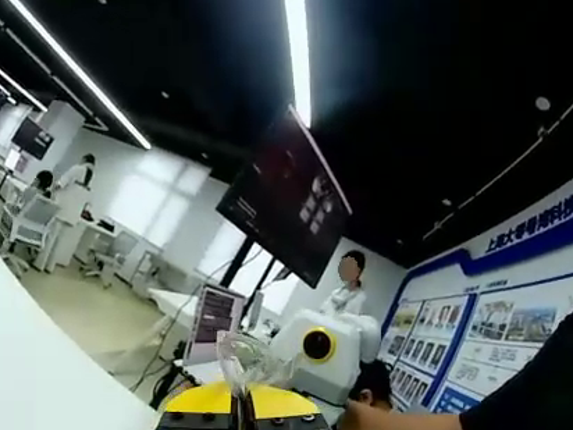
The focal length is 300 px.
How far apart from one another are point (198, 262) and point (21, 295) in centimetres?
420.2

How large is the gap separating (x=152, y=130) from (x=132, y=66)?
179.9 cm

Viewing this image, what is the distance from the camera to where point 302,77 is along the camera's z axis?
6.369 ft

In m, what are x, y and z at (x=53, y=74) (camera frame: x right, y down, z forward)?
(-4.197, -2.859, 3.794)

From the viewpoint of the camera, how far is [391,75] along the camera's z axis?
6.568 feet

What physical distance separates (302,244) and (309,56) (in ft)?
4.57

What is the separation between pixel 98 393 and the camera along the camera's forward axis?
0.46m

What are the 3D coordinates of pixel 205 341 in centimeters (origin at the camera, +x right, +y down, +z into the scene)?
(-23.0, 36.6, 77.4)

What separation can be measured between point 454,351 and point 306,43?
242.8 cm

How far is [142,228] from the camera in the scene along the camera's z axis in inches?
190.91

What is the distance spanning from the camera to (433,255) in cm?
380.1

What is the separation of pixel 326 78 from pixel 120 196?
4551 mm

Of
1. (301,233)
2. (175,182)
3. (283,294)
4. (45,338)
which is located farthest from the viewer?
(175,182)

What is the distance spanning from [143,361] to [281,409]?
2.89 meters

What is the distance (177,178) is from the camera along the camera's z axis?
5.27m

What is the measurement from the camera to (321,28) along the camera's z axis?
1.87 meters

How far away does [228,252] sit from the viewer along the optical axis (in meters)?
4.80

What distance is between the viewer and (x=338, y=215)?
108.9 cm

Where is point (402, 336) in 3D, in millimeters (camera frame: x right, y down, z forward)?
(1465, 1414, 3184)

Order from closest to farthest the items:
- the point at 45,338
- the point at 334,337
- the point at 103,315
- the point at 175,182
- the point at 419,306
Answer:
the point at 334,337
the point at 45,338
the point at 103,315
the point at 419,306
the point at 175,182

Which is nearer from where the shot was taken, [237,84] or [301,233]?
[301,233]

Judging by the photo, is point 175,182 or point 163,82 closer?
point 163,82

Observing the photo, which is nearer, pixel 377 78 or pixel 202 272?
pixel 377 78
